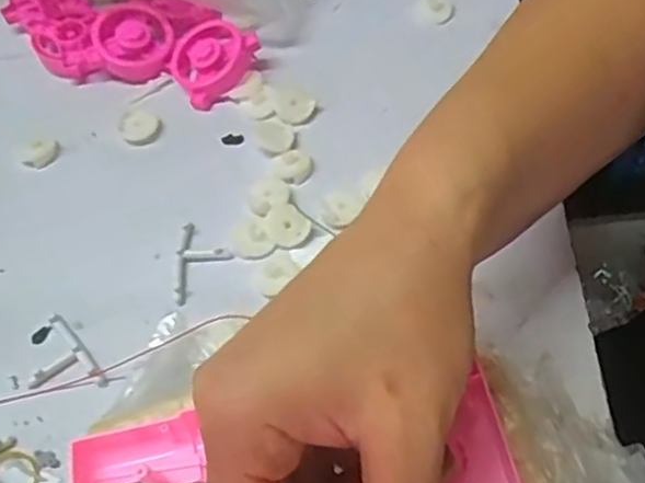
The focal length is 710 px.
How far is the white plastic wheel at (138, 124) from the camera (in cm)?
41.9
